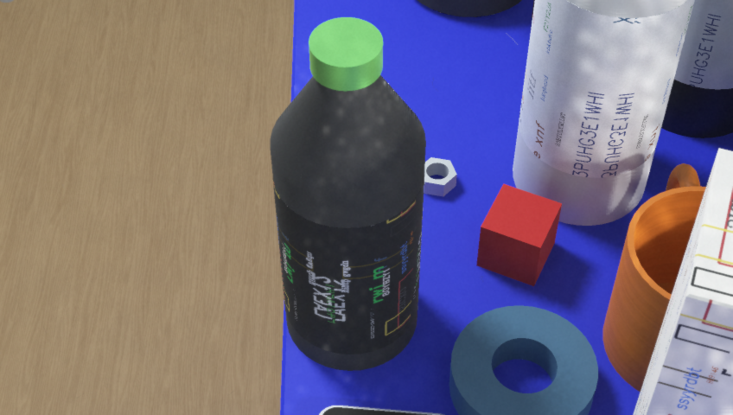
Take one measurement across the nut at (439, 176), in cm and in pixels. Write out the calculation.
True size ≈ 2.2 cm
Edges: (438, 195), (441, 159)
Apparent size = √((441 − 438)² + (195 − 159)²) = 36 px
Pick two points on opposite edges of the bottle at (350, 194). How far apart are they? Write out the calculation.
True size ≈ 6.6 cm
Edges: (274, 194), (423, 194)
Apparent size = 423 − 274 = 149 px
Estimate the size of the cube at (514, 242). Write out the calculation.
True size ≈ 4.6 cm
Edges: (503, 275), (532, 193)
Apparent size = √((532 − 503)² + (275 − 193)²) = 87 px
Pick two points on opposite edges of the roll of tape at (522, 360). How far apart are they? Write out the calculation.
True size ≈ 7.1 cm
Edges: (451, 360), (595, 360)
Apparent size = 595 − 451 = 144 px
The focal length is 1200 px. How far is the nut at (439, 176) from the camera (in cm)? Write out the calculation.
Distance from the camera = focal length × true size / apparent size = 1200 × 2.2 / 36 = 73.3 cm
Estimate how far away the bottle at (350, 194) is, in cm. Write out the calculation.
Distance from the camera = focal length × true size / apparent size = 1200 × 6.6 / 149 = 53.2 cm
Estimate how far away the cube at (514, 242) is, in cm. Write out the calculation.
Distance from the camera = focal length × true size / apparent size = 1200 × 4.6 / 87 = 63.4 cm
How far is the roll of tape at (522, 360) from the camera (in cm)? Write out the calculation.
Distance from the camera = focal length × true size / apparent size = 1200 × 7.1 / 144 = 59.2 cm
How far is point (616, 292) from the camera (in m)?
0.582
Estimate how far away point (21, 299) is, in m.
1.519
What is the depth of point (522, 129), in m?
0.651
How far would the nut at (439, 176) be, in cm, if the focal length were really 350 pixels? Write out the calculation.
Distance from the camera = focal length × true size / apparent size = 350 × 2.2 / 36 = 21.4 cm
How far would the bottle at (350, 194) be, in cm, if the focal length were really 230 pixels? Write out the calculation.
Distance from the camera = focal length × true size / apparent size = 230 × 6.6 / 149 = 10.2 cm
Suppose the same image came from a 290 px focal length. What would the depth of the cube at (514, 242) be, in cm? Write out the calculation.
Distance from the camera = focal length × true size / apparent size = 290 × 4.6 / 87 = 15.3 cm
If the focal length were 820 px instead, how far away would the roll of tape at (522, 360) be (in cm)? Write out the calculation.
Distance from the camera = focal length × true size / apparent size = 820 × 7.1 / 144 = 40.4 cm
